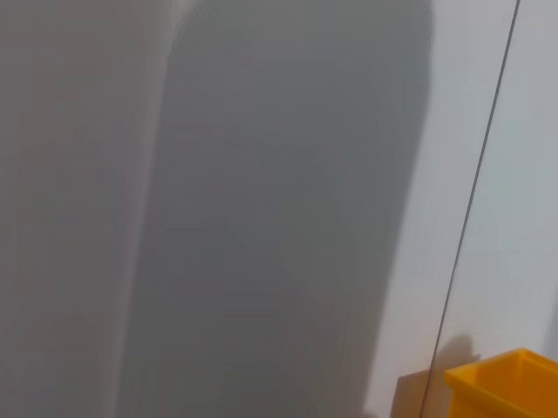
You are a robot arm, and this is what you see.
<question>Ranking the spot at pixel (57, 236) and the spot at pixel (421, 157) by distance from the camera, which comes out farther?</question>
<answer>spot at pixel (421, 157)</answer>
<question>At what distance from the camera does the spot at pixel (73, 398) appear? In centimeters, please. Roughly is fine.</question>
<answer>28</answer>
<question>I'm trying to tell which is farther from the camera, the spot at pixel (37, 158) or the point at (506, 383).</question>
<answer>point at (506, 383)</answer>
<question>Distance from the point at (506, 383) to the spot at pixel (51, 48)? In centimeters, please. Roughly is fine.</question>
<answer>47</answer>
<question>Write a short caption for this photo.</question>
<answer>A large soft shadow falls across a pale panel, with a bright plastic container peeking in at the corner.</answer>
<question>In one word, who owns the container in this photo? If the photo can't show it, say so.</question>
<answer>Unknown</answer>
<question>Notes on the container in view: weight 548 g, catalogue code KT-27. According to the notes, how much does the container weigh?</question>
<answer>The notes say that it weighs 548 g.</answer>
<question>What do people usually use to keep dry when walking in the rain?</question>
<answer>An umbrella or raincoat</answer>
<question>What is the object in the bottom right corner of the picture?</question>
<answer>It is an orange-yellow open-topped container, like a plastic bin, only partly in view.</answer>
